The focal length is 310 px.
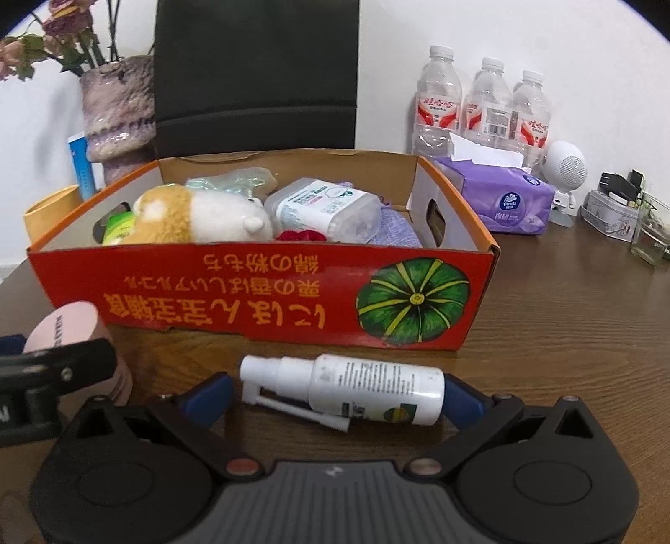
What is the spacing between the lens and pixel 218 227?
217mm

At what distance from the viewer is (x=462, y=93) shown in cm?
33.3

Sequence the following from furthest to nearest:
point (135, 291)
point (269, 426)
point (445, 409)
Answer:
point (135, 291)
point (269, 426)
point (445, 409)

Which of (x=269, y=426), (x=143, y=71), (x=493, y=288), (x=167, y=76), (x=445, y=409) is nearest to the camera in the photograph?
(x=445, y=409)

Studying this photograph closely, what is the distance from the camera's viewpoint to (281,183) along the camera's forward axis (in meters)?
0.343

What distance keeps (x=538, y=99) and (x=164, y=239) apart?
1.634ft

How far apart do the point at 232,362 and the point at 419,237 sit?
8.16 inches

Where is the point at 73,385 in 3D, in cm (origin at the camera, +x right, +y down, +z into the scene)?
(-10.1, 3.2, 8.5)

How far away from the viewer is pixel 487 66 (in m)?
0.302

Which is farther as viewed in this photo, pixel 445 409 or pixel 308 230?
pixel 308 230

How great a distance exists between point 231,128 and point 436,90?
265mm

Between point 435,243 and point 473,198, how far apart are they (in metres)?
0.108

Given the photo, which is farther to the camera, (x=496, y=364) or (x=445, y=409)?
(x=496, y=364)

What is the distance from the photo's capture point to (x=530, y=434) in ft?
0.245

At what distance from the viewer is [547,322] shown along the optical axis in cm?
20.6

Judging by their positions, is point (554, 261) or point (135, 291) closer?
point (135, 291)

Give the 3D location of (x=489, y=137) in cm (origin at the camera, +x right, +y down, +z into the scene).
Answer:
(21.3, -22.7, 34.8)

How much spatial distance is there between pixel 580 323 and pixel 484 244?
0.152 metres

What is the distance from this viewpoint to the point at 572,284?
9.92 inches

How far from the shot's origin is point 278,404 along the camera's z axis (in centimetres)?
14.7

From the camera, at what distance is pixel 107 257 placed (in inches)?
5.84

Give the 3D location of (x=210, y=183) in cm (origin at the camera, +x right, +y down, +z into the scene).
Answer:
(-12.7, -12.0, 28.1)

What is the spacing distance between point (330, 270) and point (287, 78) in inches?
10.40
